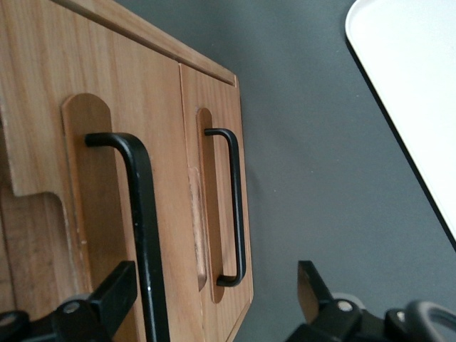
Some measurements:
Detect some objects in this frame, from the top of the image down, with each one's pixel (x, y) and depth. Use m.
1. white tray: [406, 48]; 0.319 m
2. wooden cabinet: [70, 70]; 0.139 m

